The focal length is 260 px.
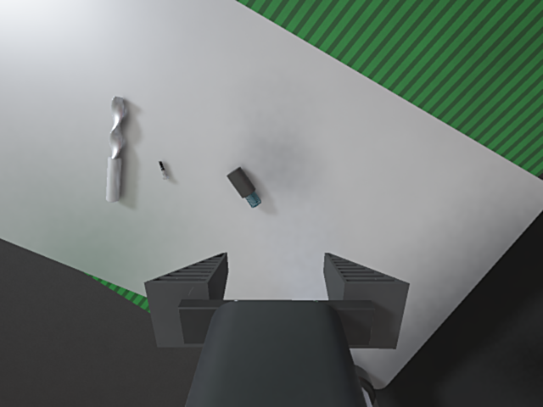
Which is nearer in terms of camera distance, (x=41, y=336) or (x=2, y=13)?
(x=2, y=13)

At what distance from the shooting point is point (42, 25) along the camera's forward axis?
0.24 meters

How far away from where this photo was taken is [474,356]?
466 millimetres

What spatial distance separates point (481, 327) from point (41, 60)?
29.40 inches

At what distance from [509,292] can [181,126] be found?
0.62 m

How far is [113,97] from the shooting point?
0.849 ft

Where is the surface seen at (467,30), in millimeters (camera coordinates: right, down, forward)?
(177, -157, 238)

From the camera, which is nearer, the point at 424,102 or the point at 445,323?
the point at 424,102

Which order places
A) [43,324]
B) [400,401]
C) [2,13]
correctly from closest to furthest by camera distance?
[2,13], [400,401], [43,324]

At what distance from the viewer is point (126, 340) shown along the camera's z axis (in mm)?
1500

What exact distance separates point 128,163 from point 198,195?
80 mm

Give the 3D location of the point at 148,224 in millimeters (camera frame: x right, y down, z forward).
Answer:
(-141, 24, 301)

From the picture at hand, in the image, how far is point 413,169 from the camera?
278 mm

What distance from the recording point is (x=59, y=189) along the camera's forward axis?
0.29 m

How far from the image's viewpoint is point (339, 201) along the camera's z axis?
0.952 feet

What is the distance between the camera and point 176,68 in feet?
0.82

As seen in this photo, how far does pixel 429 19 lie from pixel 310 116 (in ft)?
0.43
